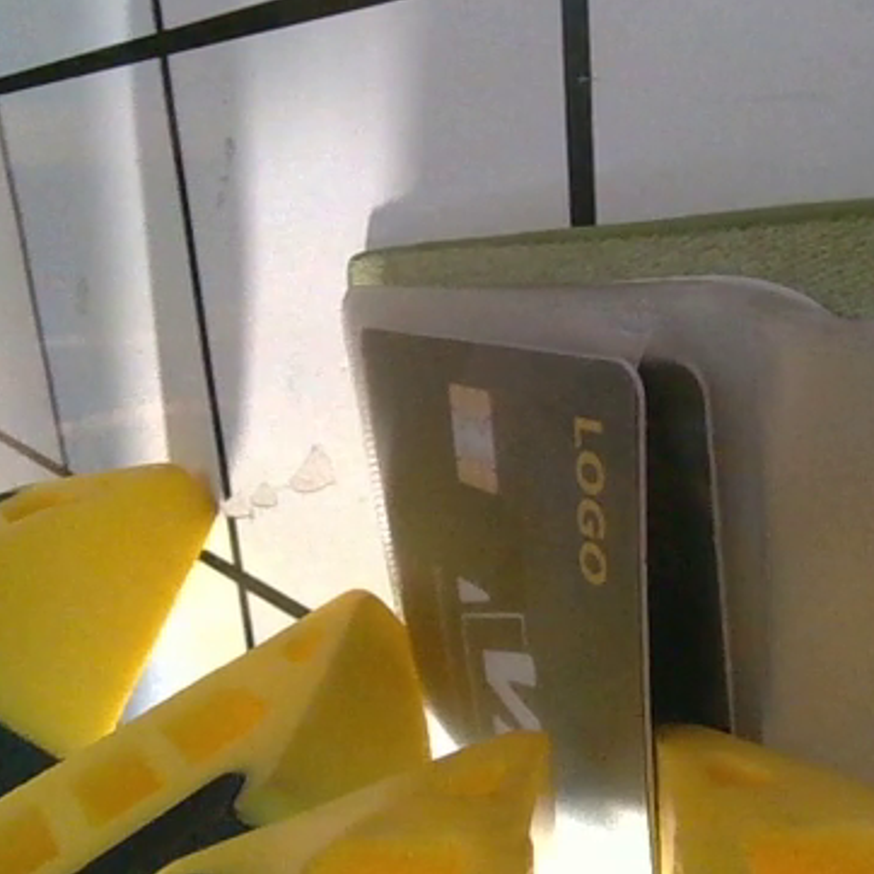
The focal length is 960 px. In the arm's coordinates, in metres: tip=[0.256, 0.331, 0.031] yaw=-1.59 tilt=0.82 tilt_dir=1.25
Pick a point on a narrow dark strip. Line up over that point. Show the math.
Narrow dark strip: at (686, 534)
Spot straight below the gripper: (636, 753)
Error right in the picture ≈ 0.002 m
Error up in the picture ≈ 0.023 m
Picture right, in the arm's axes = (cos(yaw), sin(yaw)) = (cos(-1.59), sin(-1.59)) = (-0.019, -1.000)
Picture up, in the arm's axes = (-sin(yaw), cos(yaw)) = (1.000, -0.019)
Move = error right × picture right + error up × picture up = 0.002 × (-0.019, -1.000) + 0.023 × (1.000, -0.019) = (0.023, -0.002) m
Target = tip + move = (0.256, 0.331) + (0.023, -0.002) = (0.279, 0.329) m
Distance to move = √(0.023² + (-0.002)²) = 0.023 m
Lined up before the move (within 0.02 m)? 0.023 ≥ 0.02, so no
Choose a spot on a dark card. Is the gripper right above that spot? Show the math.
Dark card: at (529, 561)
Spot straight below the gripper: (636, 753)
Error right in the picture ≈ -0.014 m
Error up in the picture ≈ 0.018 m
Picture right, in the arm's axes = (cos(yaw), sin(yaw)) = (cos(-1.59), sin(-1.59)) = (-0.019, -1.000)
Picture up, in the arm's axes = (-sin(yaw), cos(yaw)) = (1.000, -0.019)
Move = error right × picture right + error up × picture up = -0.014 × (-0.019, -1.000) + 0.018 × (1.000, -0.019) = (0.018, 0.014) m
Target = tip + move = (0.256, 0.331) + (0.018, 0.014) = (0.274, 0.345) m
Distance to move = √(0.018² + 0.014²) = 0.023 m
Lined up (within 0.02 m)? 0.023 ≥ 0.02, so no
